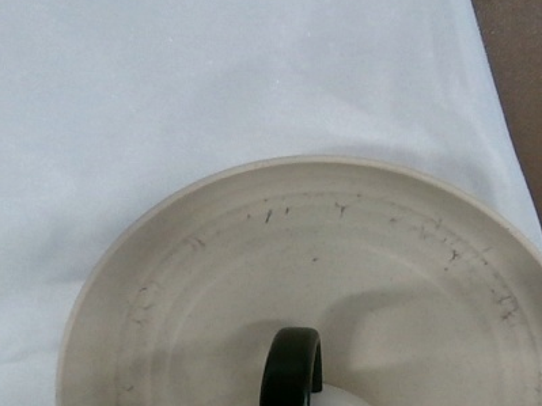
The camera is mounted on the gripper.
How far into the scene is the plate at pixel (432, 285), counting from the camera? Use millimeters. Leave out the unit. 219
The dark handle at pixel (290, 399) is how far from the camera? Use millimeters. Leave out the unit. 164
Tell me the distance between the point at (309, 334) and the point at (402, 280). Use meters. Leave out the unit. 0.053
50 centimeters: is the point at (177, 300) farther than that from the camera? No.
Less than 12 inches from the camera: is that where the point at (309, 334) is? Yes.
